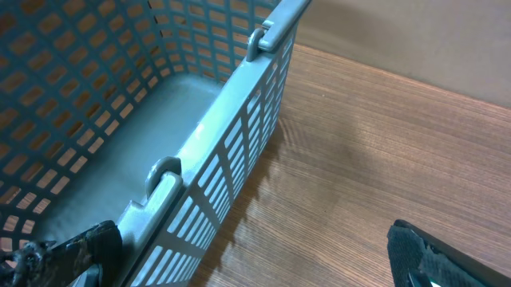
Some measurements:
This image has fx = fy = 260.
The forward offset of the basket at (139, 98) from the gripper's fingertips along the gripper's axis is 15 in.
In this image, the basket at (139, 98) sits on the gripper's left.
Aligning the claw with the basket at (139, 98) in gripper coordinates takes 8 in to the left and 2 in down.
